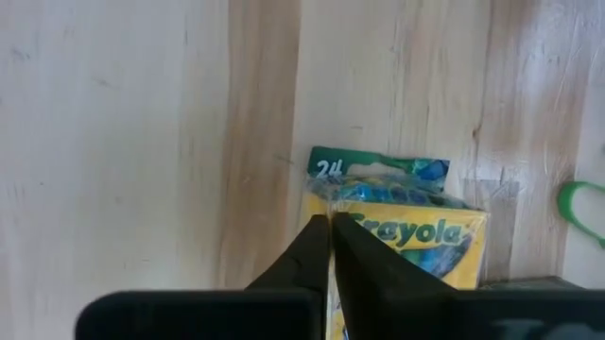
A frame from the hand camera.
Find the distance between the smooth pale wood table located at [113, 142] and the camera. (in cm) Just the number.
10.4
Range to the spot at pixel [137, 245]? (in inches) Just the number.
4.3
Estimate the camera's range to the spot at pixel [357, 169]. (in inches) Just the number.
5.2
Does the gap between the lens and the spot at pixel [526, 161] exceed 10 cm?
Yes
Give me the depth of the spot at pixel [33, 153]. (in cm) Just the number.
9.7
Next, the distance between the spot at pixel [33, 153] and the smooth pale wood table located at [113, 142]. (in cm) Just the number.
2.3
